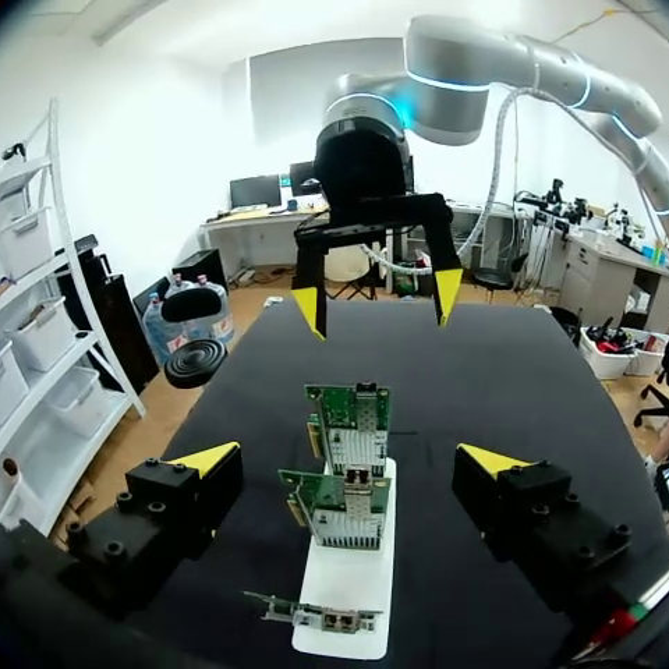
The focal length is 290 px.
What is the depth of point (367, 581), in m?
0.198
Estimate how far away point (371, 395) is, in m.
0.206
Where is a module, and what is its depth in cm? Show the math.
Position in the image: (350, 421)
Endpoints: (308, 429), (388, 429)
Span in the image = 388 - 308 = 80 px
Physical span ≈ 6.9 cm
Depth = focal length * physical span / span in the image = 290 * 6.9 / 80 = 25.0 cm
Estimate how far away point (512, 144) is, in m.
2.038
